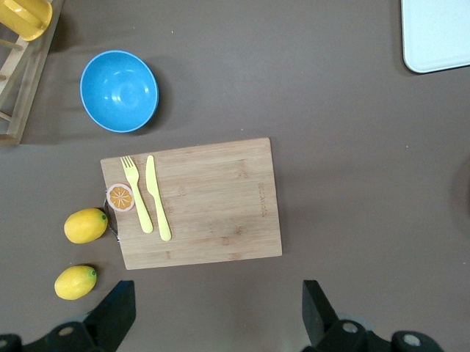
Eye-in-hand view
The side-to-side move that centers the gripper on the cutting board at column 217, row 187 is 3 cm to the left.
To line up on the cutting board at column 217, row 187, the camera view shows the gripper should go up.
